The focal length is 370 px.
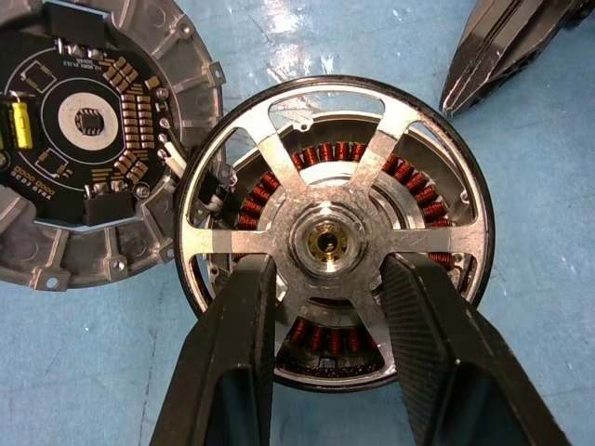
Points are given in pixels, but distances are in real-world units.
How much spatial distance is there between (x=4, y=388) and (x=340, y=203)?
181 mm

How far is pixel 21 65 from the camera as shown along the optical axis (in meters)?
0.093

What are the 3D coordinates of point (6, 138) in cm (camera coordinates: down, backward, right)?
(-2.2, -9.4, -7.6)

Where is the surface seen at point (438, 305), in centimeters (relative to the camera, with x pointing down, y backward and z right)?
(1.6, -7.0, 2.7)

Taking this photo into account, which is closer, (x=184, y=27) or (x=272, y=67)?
(x=184, y=27)

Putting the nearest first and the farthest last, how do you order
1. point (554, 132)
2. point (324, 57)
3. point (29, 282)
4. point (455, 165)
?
point (29, 282), point (455, 165), point (554, 132), point (324, 57)

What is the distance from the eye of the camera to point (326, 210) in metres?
0.098

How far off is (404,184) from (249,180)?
54mm

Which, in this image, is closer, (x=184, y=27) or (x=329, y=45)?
(x=184, y=27)

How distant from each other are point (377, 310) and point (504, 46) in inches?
4.75

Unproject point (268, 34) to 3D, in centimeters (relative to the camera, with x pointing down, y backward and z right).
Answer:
(-10.2, -19.5, -1.6)

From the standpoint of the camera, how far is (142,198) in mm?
114

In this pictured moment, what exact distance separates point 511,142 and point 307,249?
11.9cm

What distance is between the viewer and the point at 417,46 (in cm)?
18.1

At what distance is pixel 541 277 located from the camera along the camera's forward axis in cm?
14.3

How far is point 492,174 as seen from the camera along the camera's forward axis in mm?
157

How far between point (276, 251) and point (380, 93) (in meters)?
0.052

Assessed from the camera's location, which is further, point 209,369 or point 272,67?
point 272,67

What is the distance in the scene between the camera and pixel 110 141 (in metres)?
0.108

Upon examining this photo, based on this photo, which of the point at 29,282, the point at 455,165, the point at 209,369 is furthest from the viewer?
the point at 455,165

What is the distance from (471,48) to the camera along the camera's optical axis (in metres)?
0.152

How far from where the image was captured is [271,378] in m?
0.077

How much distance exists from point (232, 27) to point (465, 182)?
15.6 cm
